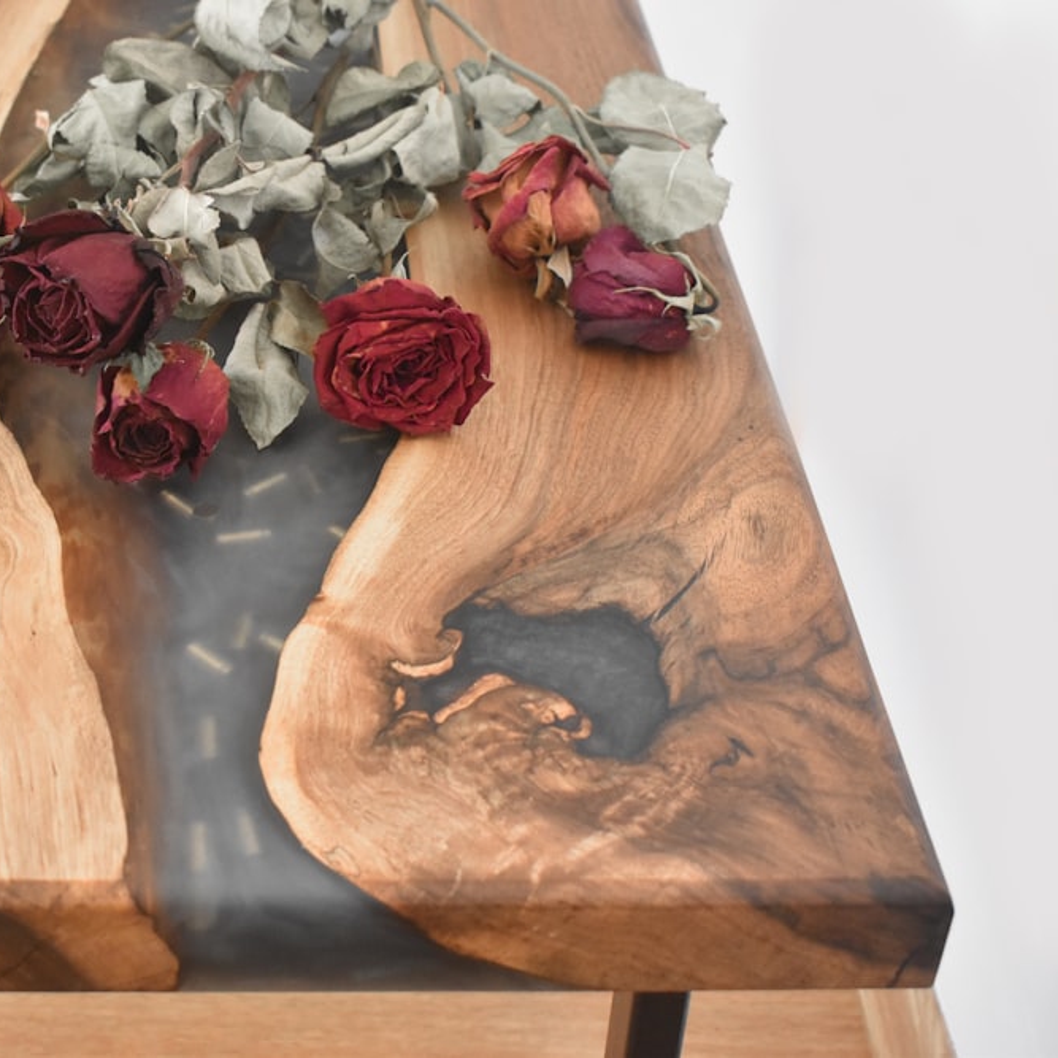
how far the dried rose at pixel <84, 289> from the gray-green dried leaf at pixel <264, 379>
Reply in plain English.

My estimate is 6.1 cm.

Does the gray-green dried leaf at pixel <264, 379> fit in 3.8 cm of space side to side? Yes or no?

yes

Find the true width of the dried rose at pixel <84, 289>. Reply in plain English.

That'd be about 4.6 cm.

